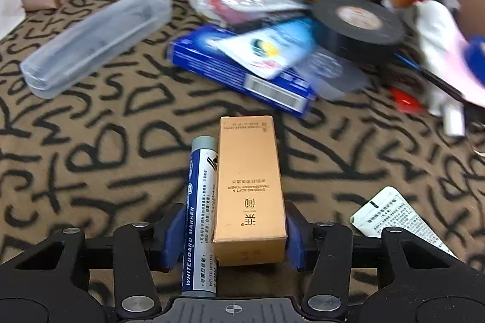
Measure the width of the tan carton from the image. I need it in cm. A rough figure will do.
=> 3 centimeters
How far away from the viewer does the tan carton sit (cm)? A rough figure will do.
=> 14 centimeters
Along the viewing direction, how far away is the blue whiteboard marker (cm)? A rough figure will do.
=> 13 centimeters
